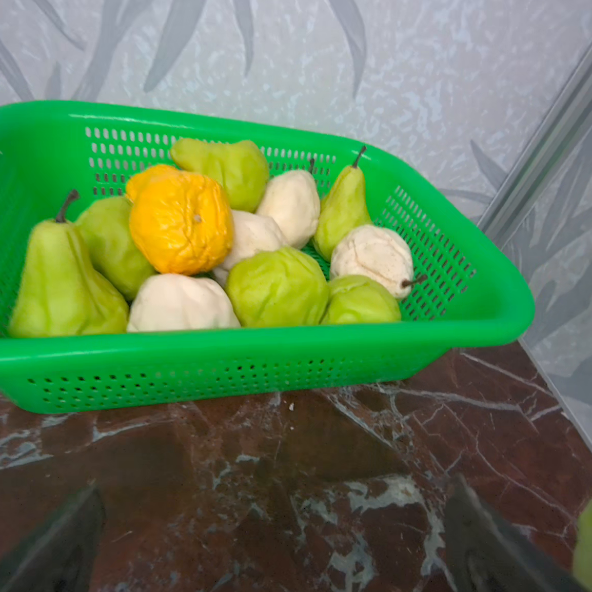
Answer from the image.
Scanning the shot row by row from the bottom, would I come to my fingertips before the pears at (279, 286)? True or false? True.
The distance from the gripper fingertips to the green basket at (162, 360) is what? I estimate 7.7 cm.
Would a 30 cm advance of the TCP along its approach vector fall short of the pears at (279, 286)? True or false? false
